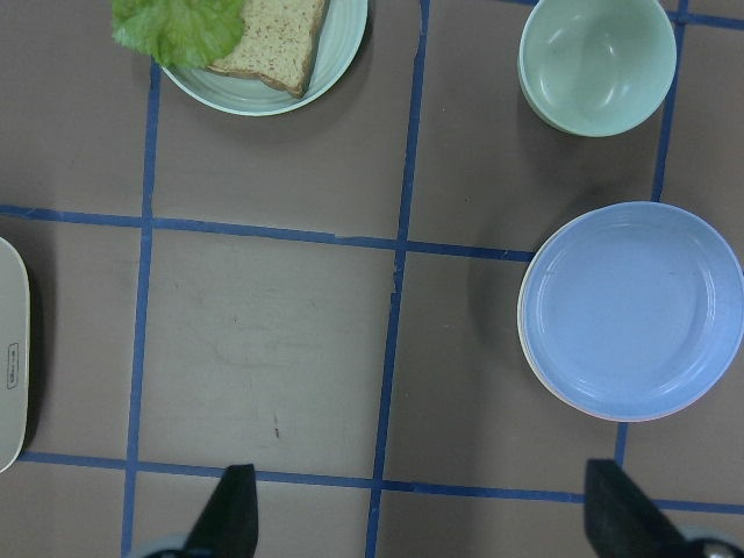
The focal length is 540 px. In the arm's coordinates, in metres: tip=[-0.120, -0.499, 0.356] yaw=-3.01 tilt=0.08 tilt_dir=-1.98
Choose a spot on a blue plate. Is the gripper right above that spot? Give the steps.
Blue plate: at (631, 308)
Where the gripper would land: (375, 325)
Gap right in the image: about 0.248 m
Gap up in the image: about 0.009 m
Image right, in the arm's axes = (cos(yaw), sin(yaw)) = (cos(-3.01), sin(-3.01)) = (-0.991, -0.131)
Image up, in the arm's axes = (-sin(yaw), cos(yaw)) = (0.131, -0.991)
Move = gap right * image right + gap up * image up = 0.248 * (-0.991, -0.131) + 0.009 * (0.131, -0.991) = (-0.245, -0.041) m
Target = tip + move = (-0.120, -0.499) + (-0.245, -0.041) = (-0.365, -0.540) m
Distance to move = sqrt((-0.245)^2 + (-0.041)^2) = 0.248 m
Lined up (within 0.02 m)? 0.248 >= 0.02, so no
